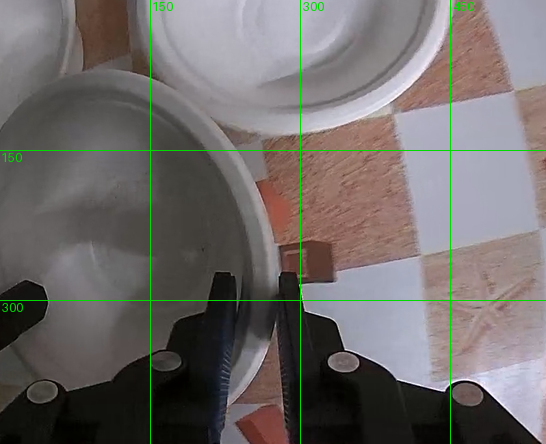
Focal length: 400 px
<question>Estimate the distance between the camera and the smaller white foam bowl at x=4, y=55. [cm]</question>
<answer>Its depth is about 21.3 cm.</answer>
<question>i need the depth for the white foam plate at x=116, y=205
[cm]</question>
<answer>The white foam plate at x=116, y=205 sits about 15.8 cm away.</answer>
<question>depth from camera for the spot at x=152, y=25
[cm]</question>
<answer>It's about 14.4 cm away.</answer>
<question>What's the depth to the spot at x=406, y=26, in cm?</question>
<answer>It's roughly 14.2 cm from the lens.</answer>
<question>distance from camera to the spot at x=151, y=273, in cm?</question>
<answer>Roughly 16.2 cm from the viewpoint.</answer>
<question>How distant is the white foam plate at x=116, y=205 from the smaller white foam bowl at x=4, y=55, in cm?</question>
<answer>Best guess: 16.8 cm.</answer>
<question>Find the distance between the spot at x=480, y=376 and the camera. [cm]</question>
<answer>17.0 cm from the camera.</answer>
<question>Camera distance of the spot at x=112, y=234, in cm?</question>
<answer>Its depth is about 16.2 cm.</answer>
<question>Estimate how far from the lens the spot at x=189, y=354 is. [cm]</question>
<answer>8.5 cm from the camera.</answer>
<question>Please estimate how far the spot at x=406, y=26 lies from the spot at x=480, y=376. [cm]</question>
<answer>Just about 16.6 cm.</answer>
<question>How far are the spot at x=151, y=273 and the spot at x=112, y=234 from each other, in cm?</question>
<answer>Best guess: 2.4 cm.</answer>
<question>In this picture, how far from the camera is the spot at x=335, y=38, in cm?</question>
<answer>17.1 cm, roughly.</answer>
